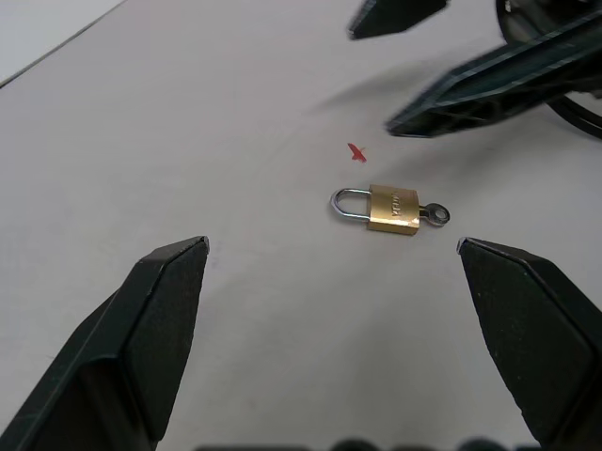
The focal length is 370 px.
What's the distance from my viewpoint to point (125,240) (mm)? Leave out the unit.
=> 164
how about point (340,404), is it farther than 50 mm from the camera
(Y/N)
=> Y.
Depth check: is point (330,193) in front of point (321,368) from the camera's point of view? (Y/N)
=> N.
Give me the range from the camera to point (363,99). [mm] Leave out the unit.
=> 233
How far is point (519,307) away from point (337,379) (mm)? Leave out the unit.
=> 70
